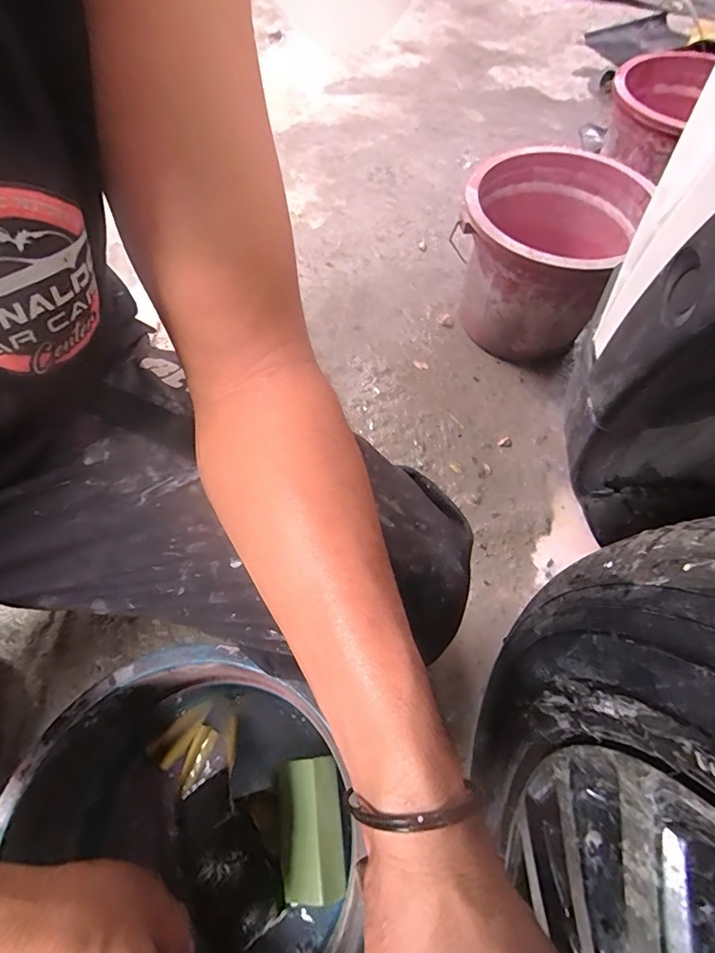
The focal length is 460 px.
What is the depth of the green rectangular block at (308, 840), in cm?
38.9
